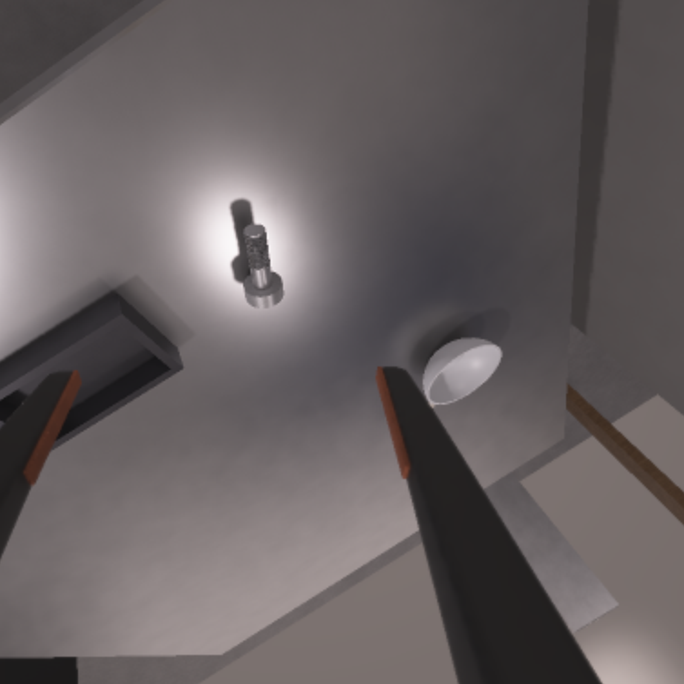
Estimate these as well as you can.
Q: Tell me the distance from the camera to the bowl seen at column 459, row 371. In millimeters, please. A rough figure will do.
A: 620mm
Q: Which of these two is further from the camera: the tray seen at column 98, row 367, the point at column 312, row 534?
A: the point at column 312, row 534
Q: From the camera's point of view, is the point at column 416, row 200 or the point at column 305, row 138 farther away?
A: the point at column 416, row 200
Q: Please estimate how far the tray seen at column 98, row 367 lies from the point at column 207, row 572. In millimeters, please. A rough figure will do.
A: 517mm
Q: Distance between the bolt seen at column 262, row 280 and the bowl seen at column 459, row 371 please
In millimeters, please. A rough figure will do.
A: 360mm
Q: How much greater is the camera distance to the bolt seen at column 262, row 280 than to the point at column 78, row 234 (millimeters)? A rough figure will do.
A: 70mm
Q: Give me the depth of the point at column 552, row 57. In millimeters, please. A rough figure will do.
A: 344mm
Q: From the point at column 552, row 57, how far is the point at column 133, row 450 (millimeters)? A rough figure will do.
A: 491mm
